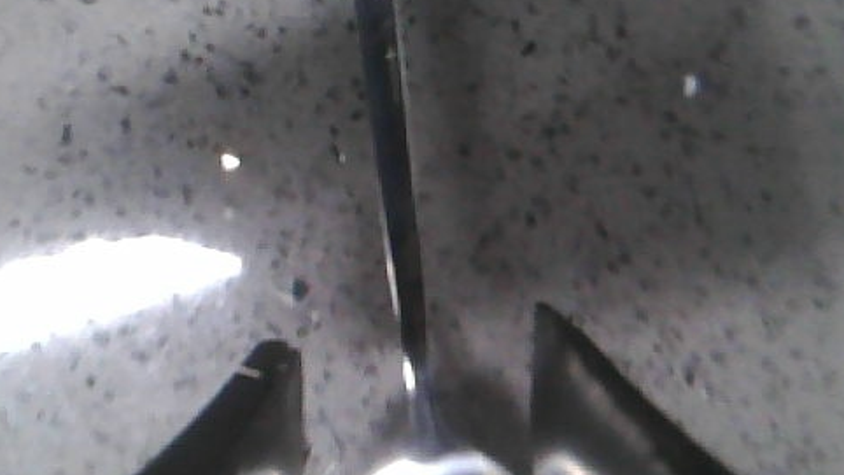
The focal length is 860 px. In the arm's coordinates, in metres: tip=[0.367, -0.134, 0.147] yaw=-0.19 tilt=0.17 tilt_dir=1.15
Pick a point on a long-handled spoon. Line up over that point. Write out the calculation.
Long-handled spoon: pixel (375, 77)
Going straight down, the gripper lands at: (418, 313)
Error right in the image ≈ -0.006 m
Error up in the image ≈ 0.041 m
Image right, in the arm's axes = (cos(yaw), sin(yaw)) = (cos(-0.19), sin(-0.19)) = (0.982, -0.189)
Image up, in the arm's axes = (-sin(yaw), cos(yaw)) = (0.189, 0.982)
Move = error right · image right + error up · image up = -0.006 · (0.982, -0.189) + 0.041 · (0.189, 0.982) = (0.002, 0.041) m
Target = tip + move = (0.367, -0.134) + (0.002, 0.041) = (0.369, -0.093) m
Distance to move = √(0.002² + 0.041²) = 0.041 m
Lined up before moving (within 0.02 m)? 0.041 ≥ 0.02, so no
